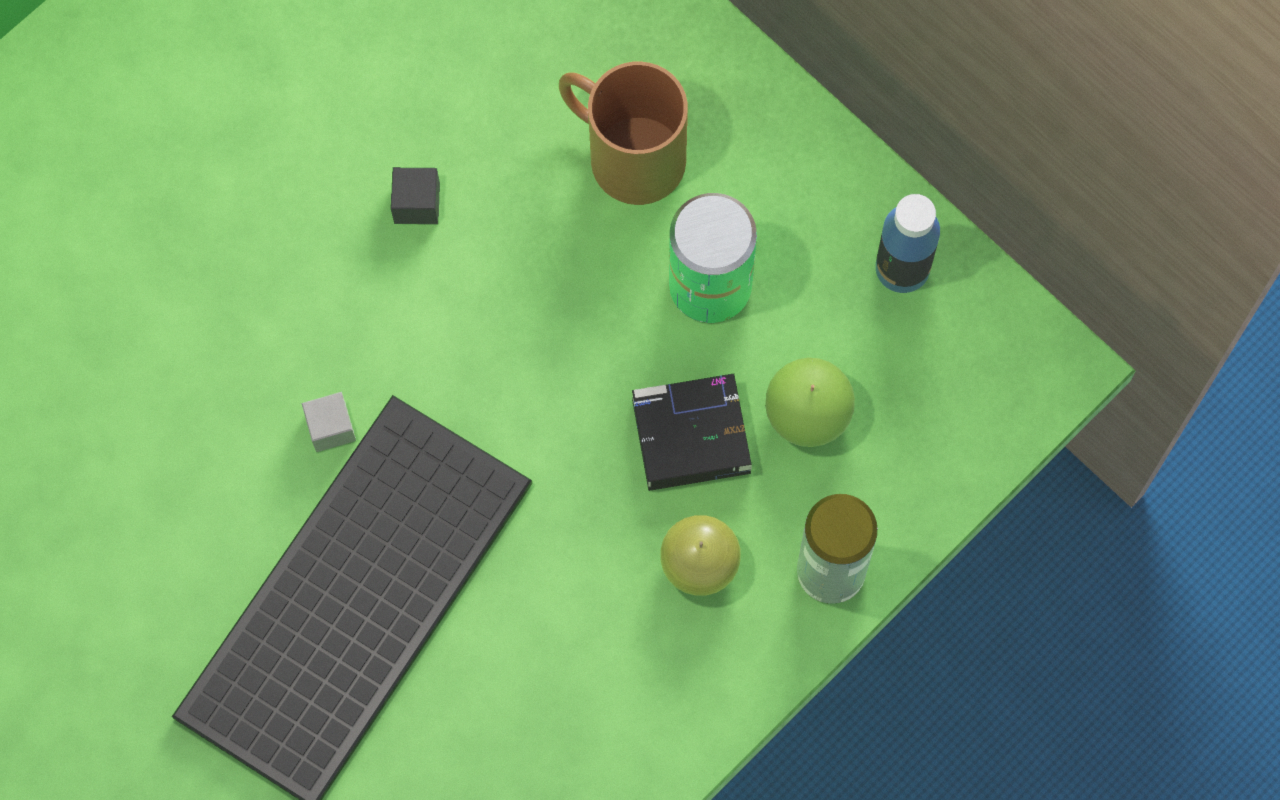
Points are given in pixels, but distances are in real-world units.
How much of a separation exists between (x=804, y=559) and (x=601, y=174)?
1.191 ft

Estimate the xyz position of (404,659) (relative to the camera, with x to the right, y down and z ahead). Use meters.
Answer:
(-0.179, 0.197, 2.196)

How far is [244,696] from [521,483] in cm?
26.6

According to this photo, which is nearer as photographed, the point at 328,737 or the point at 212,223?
the point at 328,737

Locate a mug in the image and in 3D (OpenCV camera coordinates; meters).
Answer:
[633, 123], at (-0.005, -0.223, 2.335)

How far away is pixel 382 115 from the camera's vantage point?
234.3 cm

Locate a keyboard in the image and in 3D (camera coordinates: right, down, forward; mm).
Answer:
[352, 601], at (-219, 154, 2207)

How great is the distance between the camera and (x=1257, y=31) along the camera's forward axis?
2.15 metres

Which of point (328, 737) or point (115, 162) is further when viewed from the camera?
point (115, 162)

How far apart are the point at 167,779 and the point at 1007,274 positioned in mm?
764

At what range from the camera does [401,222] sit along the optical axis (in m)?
2.31

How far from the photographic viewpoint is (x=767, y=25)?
2.94m

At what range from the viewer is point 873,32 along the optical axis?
273.4cm

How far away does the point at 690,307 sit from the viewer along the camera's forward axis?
7.419 feet

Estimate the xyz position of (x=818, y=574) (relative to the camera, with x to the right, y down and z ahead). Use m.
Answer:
(0.132, 0.129, 2.145)

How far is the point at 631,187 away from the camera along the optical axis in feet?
7.49

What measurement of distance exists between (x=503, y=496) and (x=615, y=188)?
10.45 inches

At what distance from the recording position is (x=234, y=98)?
2348 millimetres

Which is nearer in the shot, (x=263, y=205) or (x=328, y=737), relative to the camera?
(x=328, y=737)
